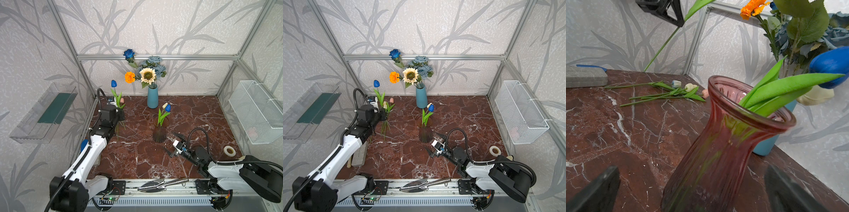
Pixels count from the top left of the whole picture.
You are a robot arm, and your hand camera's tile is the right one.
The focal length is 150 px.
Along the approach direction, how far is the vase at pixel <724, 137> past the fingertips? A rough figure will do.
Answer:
6 centimeters
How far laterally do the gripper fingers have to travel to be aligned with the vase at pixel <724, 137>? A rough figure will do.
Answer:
right: 4 centimeters
